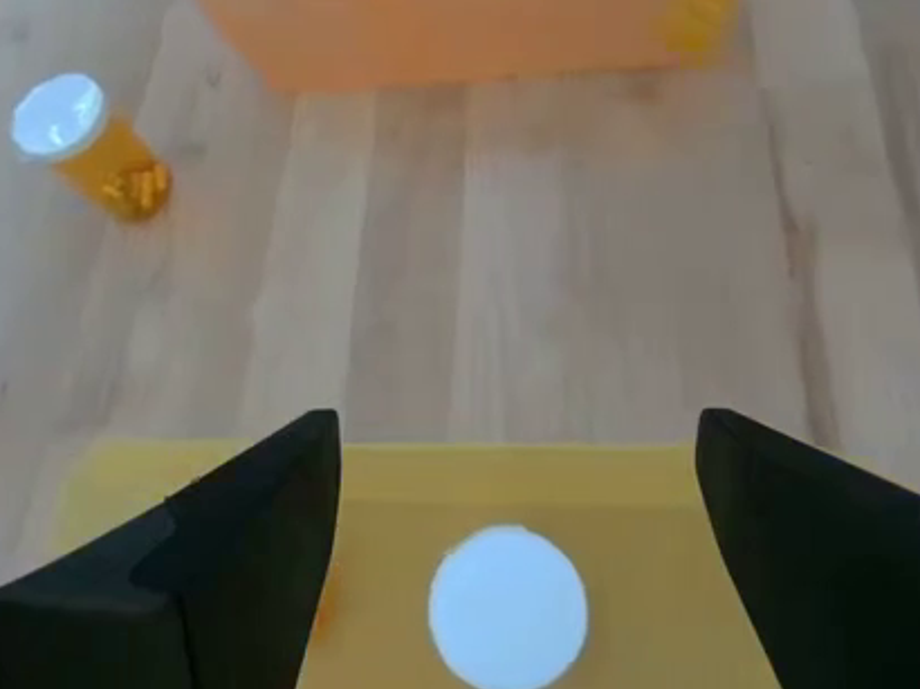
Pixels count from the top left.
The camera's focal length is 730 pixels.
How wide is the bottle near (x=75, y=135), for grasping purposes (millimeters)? Approx. 38 mm
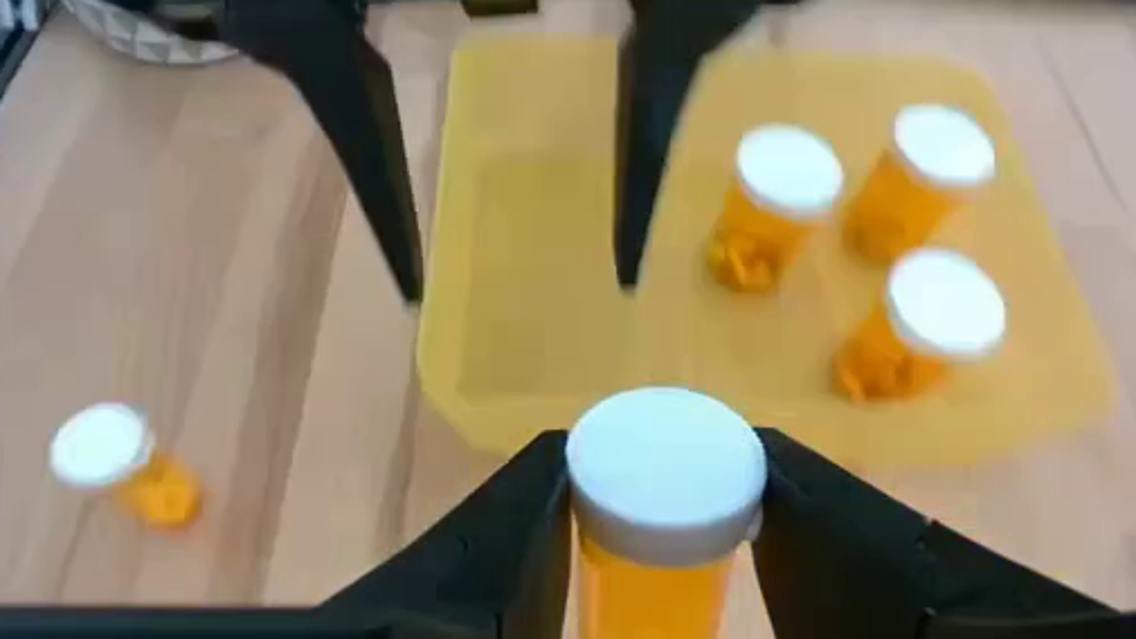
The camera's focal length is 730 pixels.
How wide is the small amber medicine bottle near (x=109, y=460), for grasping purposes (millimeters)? Approx. 25 mm
